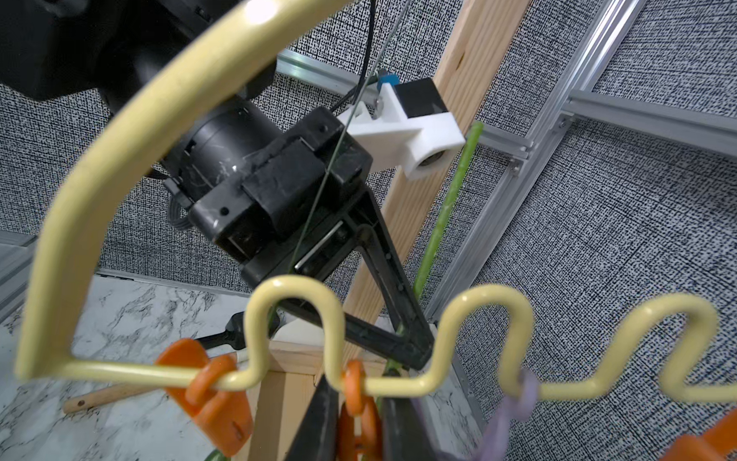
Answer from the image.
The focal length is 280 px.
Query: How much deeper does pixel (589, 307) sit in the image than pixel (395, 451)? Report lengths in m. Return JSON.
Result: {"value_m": 0.335}
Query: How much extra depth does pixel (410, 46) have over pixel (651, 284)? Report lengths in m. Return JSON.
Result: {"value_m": 0.081}
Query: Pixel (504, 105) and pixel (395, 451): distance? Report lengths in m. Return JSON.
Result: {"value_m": 0.524}
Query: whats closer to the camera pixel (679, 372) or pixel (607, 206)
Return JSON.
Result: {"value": "pixel (679, 372)"}
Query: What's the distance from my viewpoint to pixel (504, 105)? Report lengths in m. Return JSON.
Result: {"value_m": 0.476}
